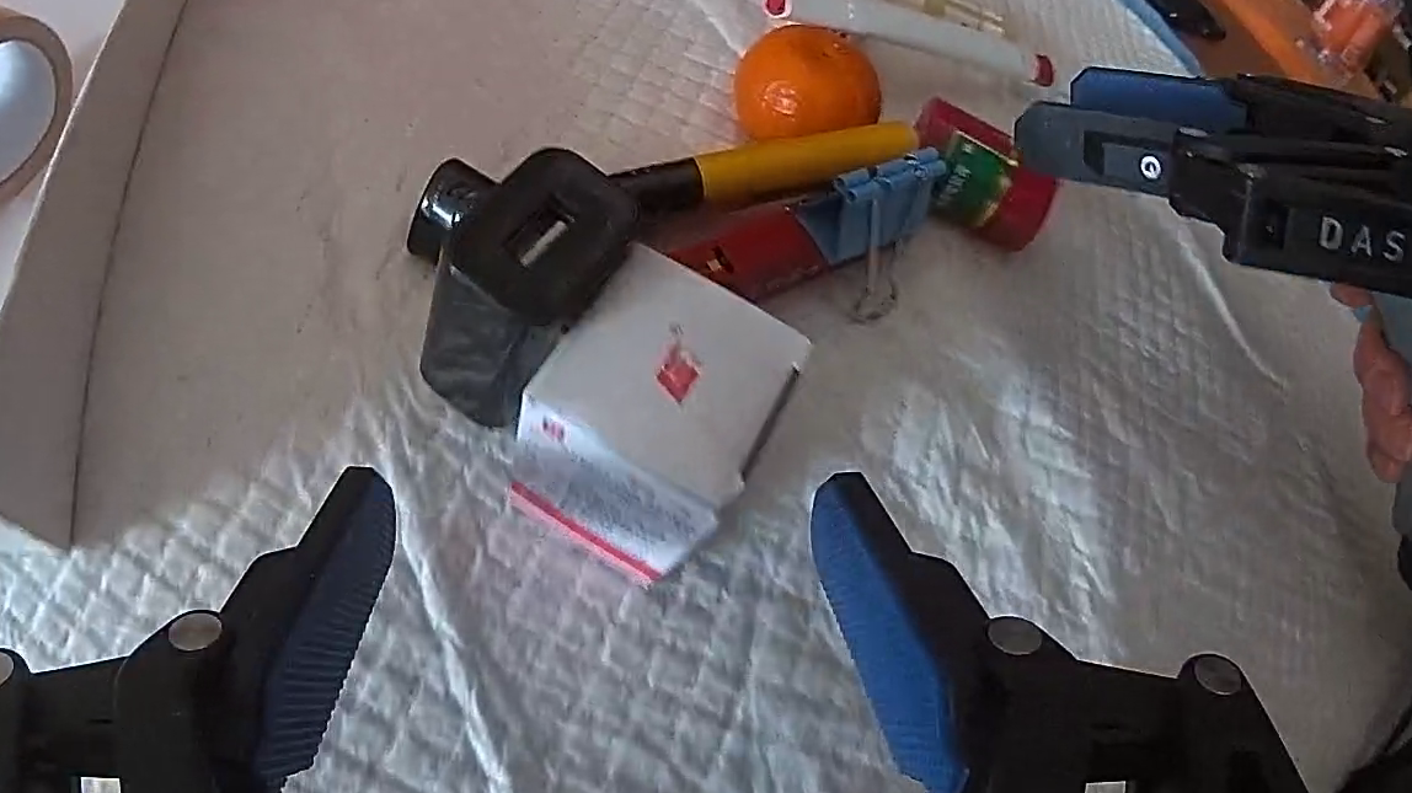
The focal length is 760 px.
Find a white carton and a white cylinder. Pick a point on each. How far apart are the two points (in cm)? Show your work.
White carton: pixel (647, 417), depth ≈ 10.5 cm
White cylinder: pixel (791, 0), depth ≈ 18.9 cm
Difference across the image ≈ 10.7 cm
Depth difference = 18.9 - 10.5 = 8.4 cm
Straight-line distance = sqrt(difference across the image^2 + depth difference^2) = sqrt(10.7^2 + 8.4^2) = 13.6 cm
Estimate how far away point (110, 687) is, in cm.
6.2
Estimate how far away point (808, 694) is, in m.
0.13
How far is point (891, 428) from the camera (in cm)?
16.0
